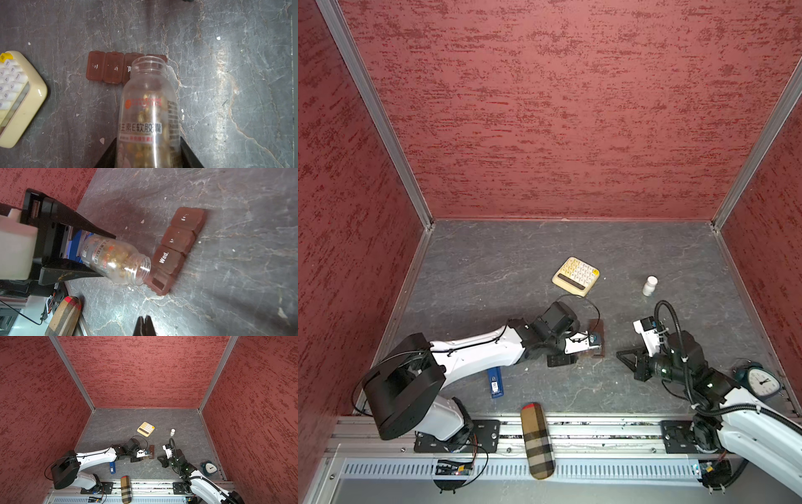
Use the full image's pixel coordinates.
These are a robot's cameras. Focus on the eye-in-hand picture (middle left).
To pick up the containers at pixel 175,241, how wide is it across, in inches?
1.5 in
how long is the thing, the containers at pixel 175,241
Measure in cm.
11.3 cm
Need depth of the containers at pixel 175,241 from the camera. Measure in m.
0.159 m
